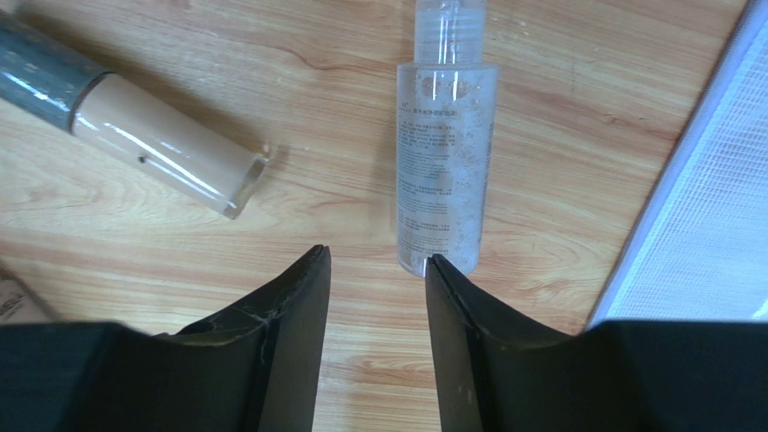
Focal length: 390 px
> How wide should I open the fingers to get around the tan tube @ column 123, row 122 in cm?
Just about 2.8 centimetres.
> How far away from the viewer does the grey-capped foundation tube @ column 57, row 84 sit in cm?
The depth is 14.1 centimetres.
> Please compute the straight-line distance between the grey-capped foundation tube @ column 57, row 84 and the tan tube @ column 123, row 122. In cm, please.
approx 2.4 centimetres
